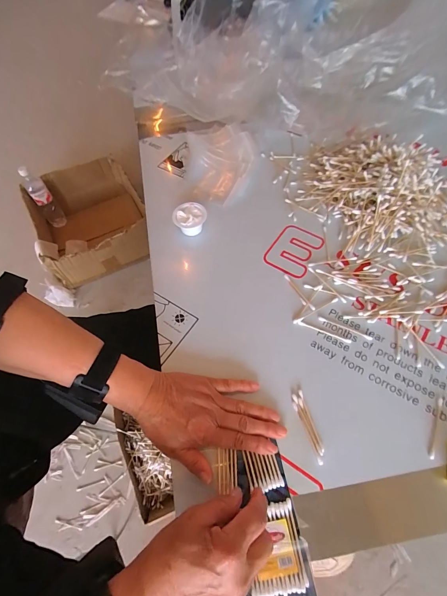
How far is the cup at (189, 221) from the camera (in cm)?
47.0
